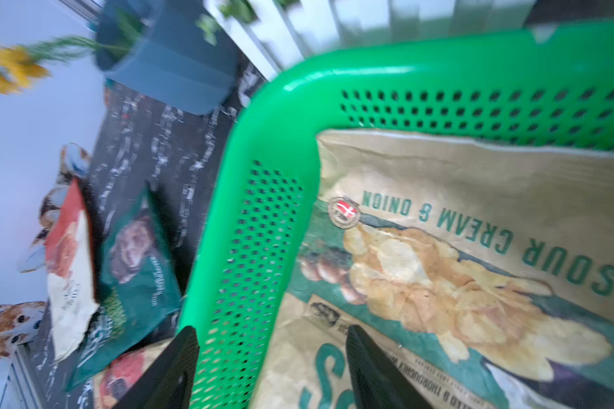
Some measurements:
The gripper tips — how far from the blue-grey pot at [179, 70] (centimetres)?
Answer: About 26.7 centimeters
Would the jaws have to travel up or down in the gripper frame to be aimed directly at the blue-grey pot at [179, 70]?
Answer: Up
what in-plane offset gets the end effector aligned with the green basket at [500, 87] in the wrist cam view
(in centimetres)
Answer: 10.9 centimeters right, 8.5 centimeters up
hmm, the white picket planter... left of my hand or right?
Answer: Right
